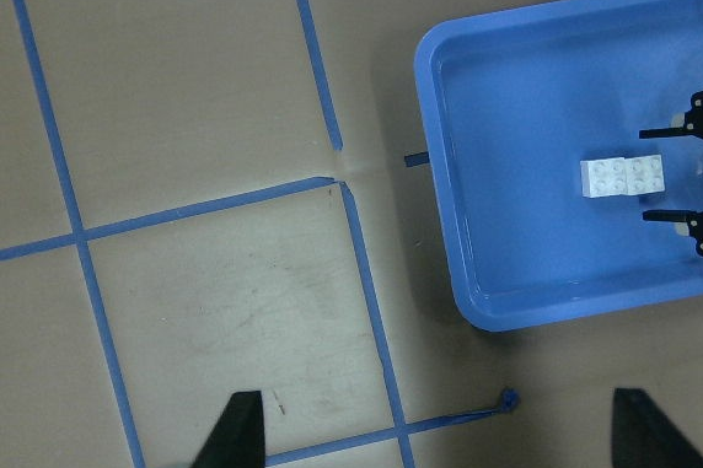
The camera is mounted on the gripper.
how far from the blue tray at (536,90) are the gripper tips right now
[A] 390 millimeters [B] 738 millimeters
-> A
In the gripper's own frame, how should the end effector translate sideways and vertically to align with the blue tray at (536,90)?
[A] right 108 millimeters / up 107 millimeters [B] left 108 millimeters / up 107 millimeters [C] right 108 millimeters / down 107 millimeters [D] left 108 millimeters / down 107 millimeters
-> A
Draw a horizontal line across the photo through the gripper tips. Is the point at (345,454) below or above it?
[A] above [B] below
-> B
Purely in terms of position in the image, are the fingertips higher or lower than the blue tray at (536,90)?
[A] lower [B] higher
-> A
